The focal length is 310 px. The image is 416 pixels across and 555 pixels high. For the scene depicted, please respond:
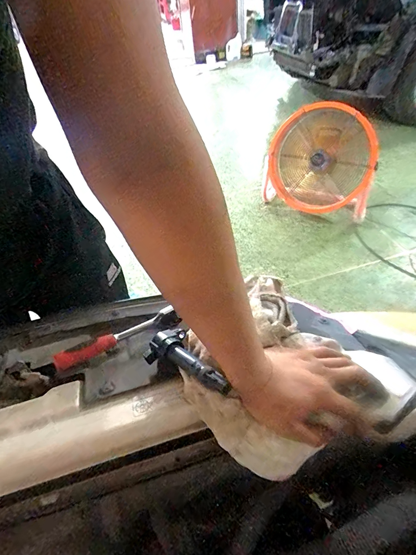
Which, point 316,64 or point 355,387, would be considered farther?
point 316,64

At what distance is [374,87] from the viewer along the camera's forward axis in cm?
210.3

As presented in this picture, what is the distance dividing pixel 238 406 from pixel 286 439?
0.204 ft

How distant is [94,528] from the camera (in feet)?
1.33

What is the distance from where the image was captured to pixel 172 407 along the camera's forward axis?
40.4 centimetres

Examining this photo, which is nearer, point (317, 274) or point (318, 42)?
point (317, 274)

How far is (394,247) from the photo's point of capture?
155.5 cm

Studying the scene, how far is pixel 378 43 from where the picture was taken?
185.3cm

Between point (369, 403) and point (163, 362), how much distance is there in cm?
26.7

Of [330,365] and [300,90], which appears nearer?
[330,365]

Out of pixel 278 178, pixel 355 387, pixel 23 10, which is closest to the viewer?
pixel 23 10

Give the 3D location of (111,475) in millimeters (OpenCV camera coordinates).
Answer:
(-132, 270, 426)

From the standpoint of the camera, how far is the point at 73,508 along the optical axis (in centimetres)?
40.8

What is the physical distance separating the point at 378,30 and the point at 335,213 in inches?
43.71

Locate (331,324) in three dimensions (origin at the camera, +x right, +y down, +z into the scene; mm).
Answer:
(202, 76, 510)

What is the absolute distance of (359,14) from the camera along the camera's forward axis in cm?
185.8

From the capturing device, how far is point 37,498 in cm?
40.4

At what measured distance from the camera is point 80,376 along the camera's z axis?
44.5cm

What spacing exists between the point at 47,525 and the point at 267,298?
42.1cm

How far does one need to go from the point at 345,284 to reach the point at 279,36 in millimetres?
2048

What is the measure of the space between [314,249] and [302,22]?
66.07 inches

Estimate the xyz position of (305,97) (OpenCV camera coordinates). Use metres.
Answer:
(0.776, -1.439, 2.500)

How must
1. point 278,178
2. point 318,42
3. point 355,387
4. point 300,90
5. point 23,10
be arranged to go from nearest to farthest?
point 23,10
point 355,387
point 278,178
point 318,42
point 300,90
